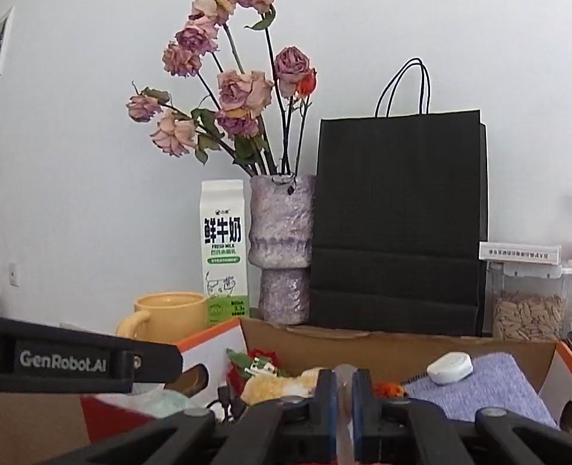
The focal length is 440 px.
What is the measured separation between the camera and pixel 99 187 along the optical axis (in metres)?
1.13

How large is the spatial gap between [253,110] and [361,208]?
21.6 centimetres

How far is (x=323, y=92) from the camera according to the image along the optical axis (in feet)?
2.54

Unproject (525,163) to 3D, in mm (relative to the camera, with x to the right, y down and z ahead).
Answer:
(363, -114, 597)

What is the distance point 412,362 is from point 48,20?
1.69m

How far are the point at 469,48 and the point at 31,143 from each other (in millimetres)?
1410

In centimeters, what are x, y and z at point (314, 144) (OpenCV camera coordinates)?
(5.0, -16.1, 79.0)

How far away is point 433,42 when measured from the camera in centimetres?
66.4

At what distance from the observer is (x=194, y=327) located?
0.51 m

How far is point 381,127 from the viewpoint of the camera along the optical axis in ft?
2.03

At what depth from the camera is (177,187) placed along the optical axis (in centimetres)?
96.6

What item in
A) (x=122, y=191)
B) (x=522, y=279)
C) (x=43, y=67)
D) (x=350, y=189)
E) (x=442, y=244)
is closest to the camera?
(x=522, y=279)

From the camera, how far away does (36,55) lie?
1369mm

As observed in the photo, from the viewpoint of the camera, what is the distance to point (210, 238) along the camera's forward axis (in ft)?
2.25

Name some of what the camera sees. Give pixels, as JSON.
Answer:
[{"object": "thin translucent strip", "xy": [349, 441]}]

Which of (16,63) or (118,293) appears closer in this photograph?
(118,293)

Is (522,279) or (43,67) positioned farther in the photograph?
(43,67)

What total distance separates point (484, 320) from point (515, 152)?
0.27 m
